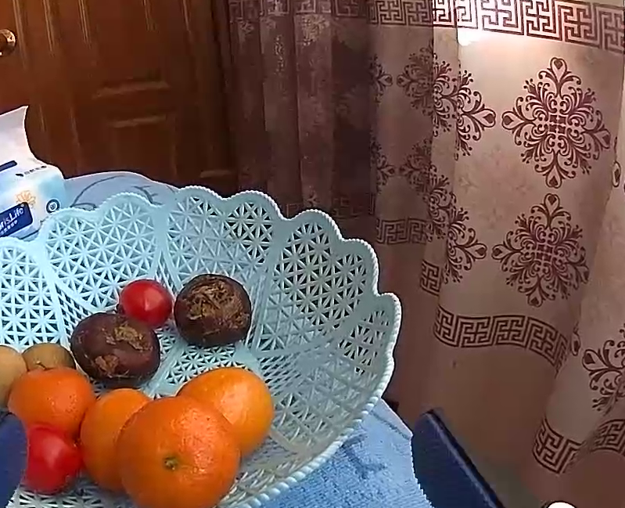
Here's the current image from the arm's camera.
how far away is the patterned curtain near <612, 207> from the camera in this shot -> Looks like 34.2 cm.
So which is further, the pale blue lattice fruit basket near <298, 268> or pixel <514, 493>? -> The pale blue lattice fruit basket near <298, 268> is further away.
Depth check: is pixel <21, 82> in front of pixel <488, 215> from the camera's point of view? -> No.
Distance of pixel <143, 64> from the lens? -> The depth is 108.7 cm.
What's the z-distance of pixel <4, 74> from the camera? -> I'd estimate 97.4 cm.
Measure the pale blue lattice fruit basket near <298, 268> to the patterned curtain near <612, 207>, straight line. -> Around 27.9 cm, point to point.
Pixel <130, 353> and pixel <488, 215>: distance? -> approx 46.0 cm
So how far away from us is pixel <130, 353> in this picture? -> Approximately 19.8 cm.
